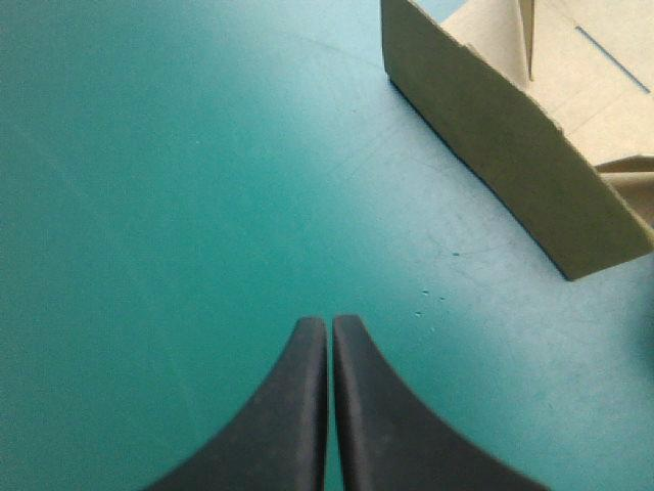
Q1. Of point 387,45 and point 460,469, which one is farther from the camera?
A1. point 387,45

Q2. Estimate the true distance between point 440,209 and point 215,50.
A2. 20.7 centimetres

Q3. How far into the scene is point 440,209, counting from the camera?
A3. 31.8 centimetres

Q4. Can you tell how far point 120,57 is from the camera?
A4. 40.4 centimetres

